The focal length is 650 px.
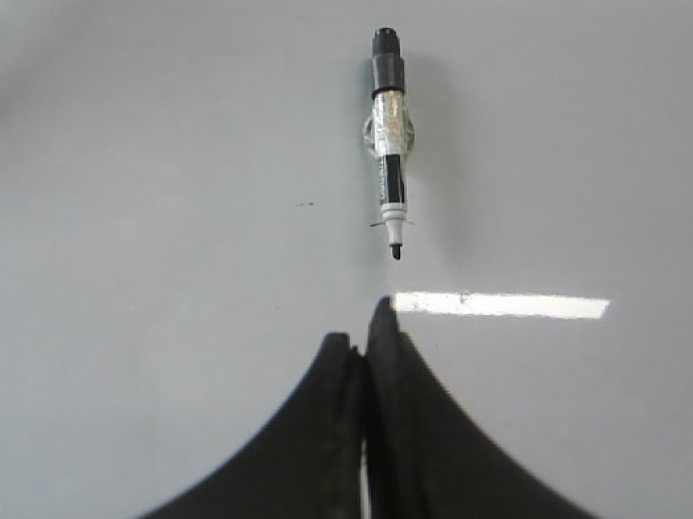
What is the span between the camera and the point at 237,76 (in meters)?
0.394

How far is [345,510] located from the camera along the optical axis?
0.223 feet

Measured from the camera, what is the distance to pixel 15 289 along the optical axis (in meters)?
0.374

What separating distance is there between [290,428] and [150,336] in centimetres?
30.0

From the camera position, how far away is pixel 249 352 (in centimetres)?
36.8

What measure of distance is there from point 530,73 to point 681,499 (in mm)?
256

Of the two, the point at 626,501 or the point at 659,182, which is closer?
the point at 626,501

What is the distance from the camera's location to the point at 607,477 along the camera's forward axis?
0.355m

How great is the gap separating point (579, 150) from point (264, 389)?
231 millimetres

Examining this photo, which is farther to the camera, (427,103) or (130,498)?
(427,103)

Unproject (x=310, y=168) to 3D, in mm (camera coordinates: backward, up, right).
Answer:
(-384, 54, -21)

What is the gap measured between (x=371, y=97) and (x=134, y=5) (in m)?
0.158

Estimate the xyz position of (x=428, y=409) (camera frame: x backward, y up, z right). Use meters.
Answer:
(-0.092, -0.021, 0.012)

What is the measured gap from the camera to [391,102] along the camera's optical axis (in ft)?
1.197

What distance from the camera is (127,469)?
35.9 centimetres

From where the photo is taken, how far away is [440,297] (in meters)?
0.371

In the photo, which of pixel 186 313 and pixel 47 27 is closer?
pixel 186 313

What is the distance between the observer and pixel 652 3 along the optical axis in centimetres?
39.7

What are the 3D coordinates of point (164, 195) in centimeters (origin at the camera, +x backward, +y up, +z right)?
(-38.3, 3.8, -10.6)

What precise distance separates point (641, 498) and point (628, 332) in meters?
0.088

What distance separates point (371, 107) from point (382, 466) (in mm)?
319
